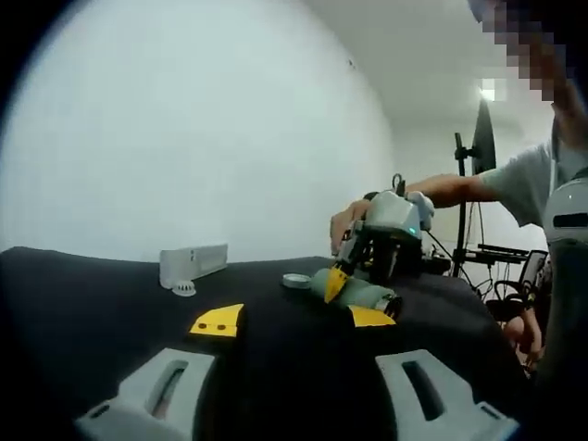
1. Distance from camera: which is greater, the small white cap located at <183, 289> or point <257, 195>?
point <257, 195>
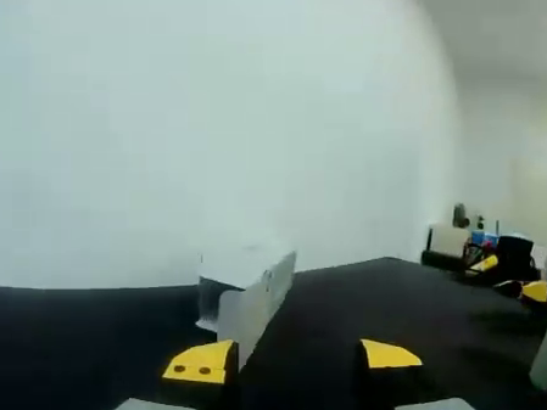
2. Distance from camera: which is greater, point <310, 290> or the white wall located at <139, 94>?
point <310, 290>
